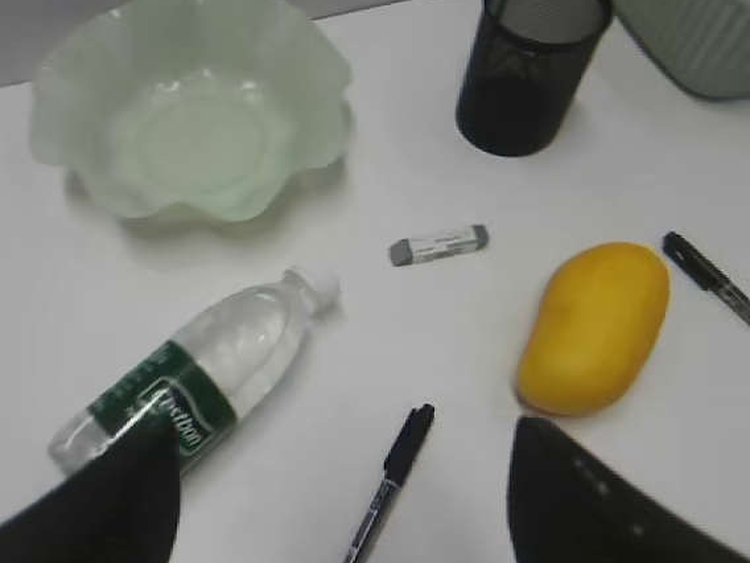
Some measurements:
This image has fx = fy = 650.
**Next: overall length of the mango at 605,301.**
~0.105 meters

